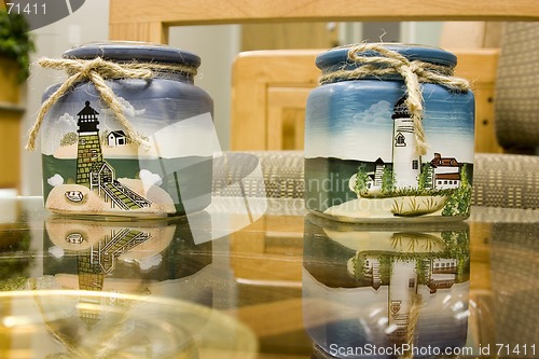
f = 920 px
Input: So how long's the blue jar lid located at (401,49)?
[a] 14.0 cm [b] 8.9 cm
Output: [b] 8.9 cm
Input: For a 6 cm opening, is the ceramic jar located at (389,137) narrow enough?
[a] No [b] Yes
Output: [a] No
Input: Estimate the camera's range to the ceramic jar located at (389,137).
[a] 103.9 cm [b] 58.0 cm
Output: [b] 58.0 cm
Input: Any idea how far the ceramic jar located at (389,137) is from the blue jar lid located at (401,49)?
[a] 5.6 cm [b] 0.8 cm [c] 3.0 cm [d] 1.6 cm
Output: [a] 5.6 cm
